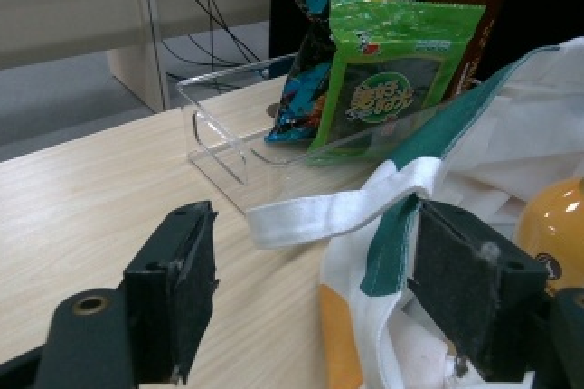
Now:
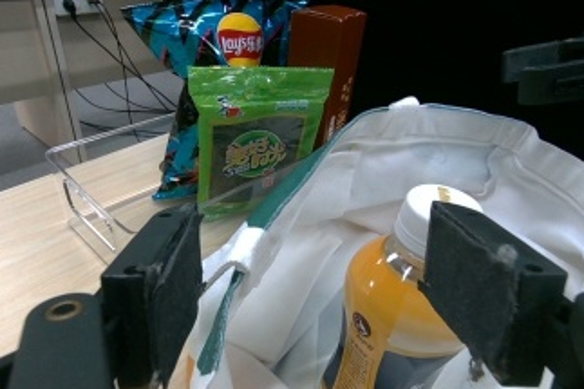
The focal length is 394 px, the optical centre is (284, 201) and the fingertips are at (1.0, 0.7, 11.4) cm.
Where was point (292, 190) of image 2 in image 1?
[465, 124]
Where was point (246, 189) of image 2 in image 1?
[366, 135]
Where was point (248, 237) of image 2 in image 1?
[426, 165]
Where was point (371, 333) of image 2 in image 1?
[561, 276]
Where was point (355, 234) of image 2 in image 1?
[477, 191]
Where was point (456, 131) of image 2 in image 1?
out of view
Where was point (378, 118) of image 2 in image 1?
[544, 59]
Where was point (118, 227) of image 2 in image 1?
[254, 156]
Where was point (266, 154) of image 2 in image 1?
[392, 99]
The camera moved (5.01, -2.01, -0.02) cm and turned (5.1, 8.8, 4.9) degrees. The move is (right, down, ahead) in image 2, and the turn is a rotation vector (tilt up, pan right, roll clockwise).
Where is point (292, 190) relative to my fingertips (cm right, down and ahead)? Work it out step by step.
Same point in image 1: (465, 124)
Lens distortion: small
Without the rotation = (465, 124) rotated by (-5.1, -8.8, -4.9) degrees = (389, 151)
Disparity in x = 389 - 292 = 97 px
Pixels from centre = 389 - 284 = 105 px
Depth = (focal length * move right - pixels from centre * move ahead) / disparity = (394 * 5.01 - 105 * (-0.02)) / 97 = (1973.94 - (-2.1)) / 97 = 1976.04 / 97 = 20.4 cm
Right of the camera = (x - centre x) * depth / focal length = (292 - 284) * 20.4 / 394 = 0.4 cm
Down from the camera = (y - centre y) * depth / focal length = (190 - 201) * 20.4 / 394 = -0.6 cm
Offset = (right, down, depth) - fingertips = (0.4, -0.6, 20.4) - (1.0, 0.7, 11.4) = (-0.6, -1.3, 9.0) cm
Between the fingers? no
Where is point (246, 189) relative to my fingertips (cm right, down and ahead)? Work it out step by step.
Same point in image 1: (366, 135)
Lens distortion: small
Without the rotation = (366, 135) rotated by (-5.1, -8.8, -4.9) degrees = (300, 168)
Disparity in x = 300 - 246 = 54 px
Pixels from centre = 300 - 284 = 16 px
Depth = (focal length * move right - pixels from centre * move ahead) / disparity = (394 * 5.01 - 16 * (-0.02)) / 54 = (1973.94 - (-0.32)) / 54 = 1974.26 / 54 = 36.6 cm
Right of the camera = (x - centre x) * depth / focal length = (246 - 284) * 36.6 / 394 = -3.5 cm
Down from the camera = (y - centre y) * depth / focal length = (189 - 201) * 36.6 / 394 = -1.1 cm
Offset = (right, down, depth) - fingertips = (-3.5, -1.1, 36.6) - (1.0, 0.7, 11.4) = (-4.5, -1.8, 25.2) cm
Between the fingers? no
